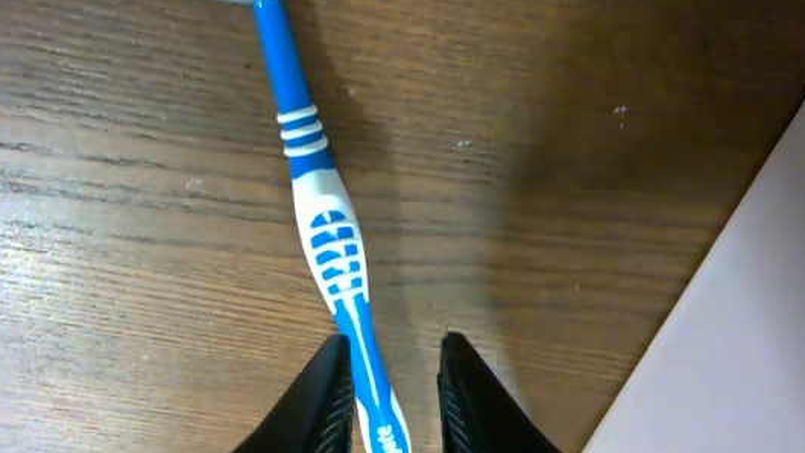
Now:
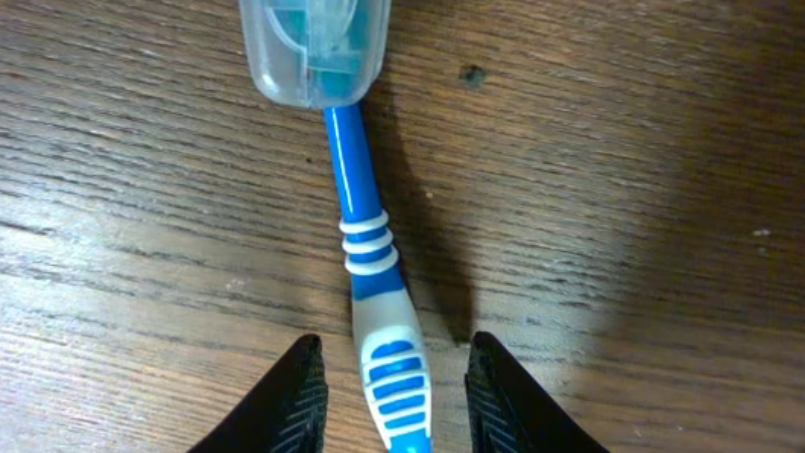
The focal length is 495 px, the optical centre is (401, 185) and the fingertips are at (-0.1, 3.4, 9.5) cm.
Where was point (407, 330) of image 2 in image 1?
[340, 203]
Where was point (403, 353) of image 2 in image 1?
[337, 222]
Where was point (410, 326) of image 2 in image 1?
[342, 200]
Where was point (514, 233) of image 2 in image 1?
[424, 121]
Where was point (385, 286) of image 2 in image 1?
[317, 165]
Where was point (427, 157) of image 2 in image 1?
[347, 58]
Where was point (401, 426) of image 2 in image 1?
[342, 290]
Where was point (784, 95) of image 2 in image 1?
out of view
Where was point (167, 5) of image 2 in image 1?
out of view
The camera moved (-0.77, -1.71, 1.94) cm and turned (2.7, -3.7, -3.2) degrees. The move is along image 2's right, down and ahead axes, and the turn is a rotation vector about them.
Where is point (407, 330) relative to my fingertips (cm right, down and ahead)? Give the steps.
In image 1: (340, 203)
Lens distortion: small
Corrected for the turn = (340, 203) rotated by (-2.7, 3.7, 3.2) degrees = (371, 224)
Parallax in y = 224 - 330 = -106 px
Pixels from centre = 224 - 185 = 39 px
Depth = (focal length × move down - pixels from centre × move ahead) / parallax = (495 × (-1.71) - 39 × 1.94) / (-106) = (-846.45 - 75.66) / (-106) = -922.11 / (-106) = 8.7 cm
Right of the camera = (x - centre x) × depth / focal length = (407 - 401) × 8.7 / 495 = 0.1 cm
Down from the camera = (y - centre y) × depth / focal length = (330 - 185) × 8.7 / 495 = 2.5 cm
From the fingertips = (right, down, depth) - fingertips = (0.1, 2.5, 8.7) - (-0.1, 3.4, 9.5) = (0.2, -0.9, -0.8) cm
Between the fingers? maybe
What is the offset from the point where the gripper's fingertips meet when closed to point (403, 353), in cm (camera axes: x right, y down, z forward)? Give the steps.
In image 1: (337, 222)
Lens distortion: small
Corrected for the turn = (337, 222) rotated by (-2.7, 3.7, 3.2) degrees = (366, 243)
Parallax in y = 243 - 353 = -110 px
Pixels from centre = 243 - 185 = 58 px
Depth = (focal length × move down - pixels from centre × move ahead) / parallax = (495 × (-1.71) - 58 × 1.94) / (-110) = (-846.45 - 112.52) / (-110) = -958.97 / (-110) = 8.7 cm
Right of the camera = (x - centre x) × depth / focal length = (403 - 401) × 8.7 / 495 = 0.0 cm
Down from the camera = (y - centre y) × depth / focal length = (353 - 185) × 8.7 / 495 = 3.0 cm
From the fingertips = (right, down, depth) - fingertips = (0.0, 3.0, 8.7) - (-0.1, 3.4, 9.5) = (0.1, -0.4, -0.8) cm
Between the fingers? yes
